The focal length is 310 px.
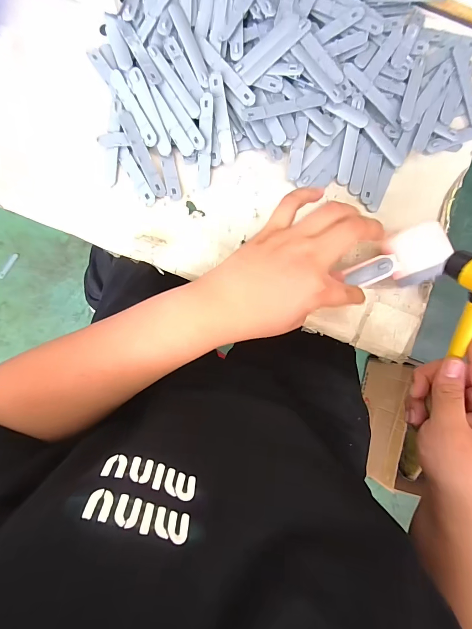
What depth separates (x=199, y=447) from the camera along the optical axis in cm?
25.2

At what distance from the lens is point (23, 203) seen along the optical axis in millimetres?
333

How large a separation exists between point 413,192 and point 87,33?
15.94 inches

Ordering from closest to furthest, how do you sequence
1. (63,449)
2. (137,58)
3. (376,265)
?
(63,449), (376,265), (137,58)

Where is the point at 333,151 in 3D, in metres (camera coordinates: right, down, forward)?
(0.110, -0.183, 0.351)

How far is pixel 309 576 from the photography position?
215 millimetres

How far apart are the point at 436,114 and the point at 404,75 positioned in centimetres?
5.6

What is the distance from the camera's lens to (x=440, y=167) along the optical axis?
0.365 metres

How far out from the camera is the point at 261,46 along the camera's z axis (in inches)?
13.36

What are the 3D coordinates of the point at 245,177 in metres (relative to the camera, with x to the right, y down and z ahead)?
(0.011, -0.154, 0.350)

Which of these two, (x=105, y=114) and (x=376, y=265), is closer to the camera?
(x=376, y=265)

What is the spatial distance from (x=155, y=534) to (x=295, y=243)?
219mm

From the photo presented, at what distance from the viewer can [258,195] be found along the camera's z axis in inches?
13.89

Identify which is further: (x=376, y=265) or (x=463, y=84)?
(x=463, y=84)

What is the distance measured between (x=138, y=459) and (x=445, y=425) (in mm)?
241

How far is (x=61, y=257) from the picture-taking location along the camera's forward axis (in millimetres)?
1043

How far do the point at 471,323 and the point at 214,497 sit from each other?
9.35 inches

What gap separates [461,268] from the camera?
23.4 centimetres

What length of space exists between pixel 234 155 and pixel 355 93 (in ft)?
0.491

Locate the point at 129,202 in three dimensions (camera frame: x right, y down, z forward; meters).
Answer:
(-0.115, -0.121, 0.336)

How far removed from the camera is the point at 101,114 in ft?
1.108

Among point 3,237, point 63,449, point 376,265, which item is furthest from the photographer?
point 3,237

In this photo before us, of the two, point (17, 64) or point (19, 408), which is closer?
point (19, 408)
